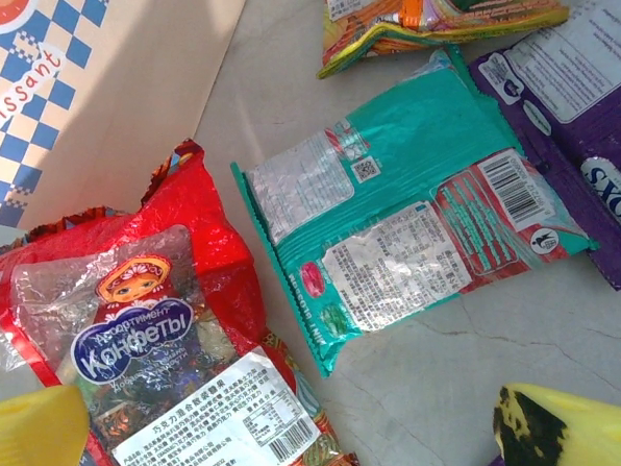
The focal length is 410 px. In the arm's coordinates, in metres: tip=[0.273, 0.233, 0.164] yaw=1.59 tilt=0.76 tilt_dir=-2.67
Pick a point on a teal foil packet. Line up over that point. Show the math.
Teal foil packet: pixel (413, 219)
Spot straight below the gripper: (392, 363)
Error right in the picture: about 0.020 m
Error up in the picture: about 0.070 m
Picture right, in the arm's axes = (cos(yaw), sin(yaw)) = (cos(1.59), sin(1.59)) = (-0.019, 1.000)
Picture up, in the arm's axes = (-sin(yaw), cos(yaw)) = (-1.000, -0.019)
Move = error right * picture right + error up * picture up = 0.020 * (-0.019, 1.000) + 0.070 * (-1.000, -0.019) = (-0.070, 0.019) m
Target = tip + move = (0.273, 0.233) + (-0.070, 0.019) = (0.203, 0.252) m
Length of the move = sqrt((-0.070)^2 + 0.019^2) = 0.073 m
Lined up before moving (within 0.02 m)? 0.073 >= 0.02, so no
